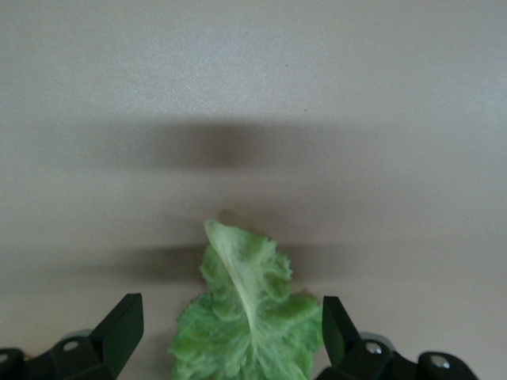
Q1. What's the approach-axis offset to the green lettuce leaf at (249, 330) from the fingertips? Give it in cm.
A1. Approx. 4.5 centimeters.

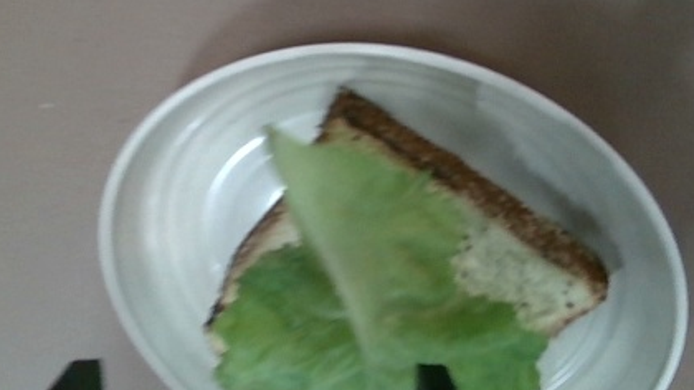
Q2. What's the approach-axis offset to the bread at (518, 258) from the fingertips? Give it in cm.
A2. Approx. 4.1 centimeters.

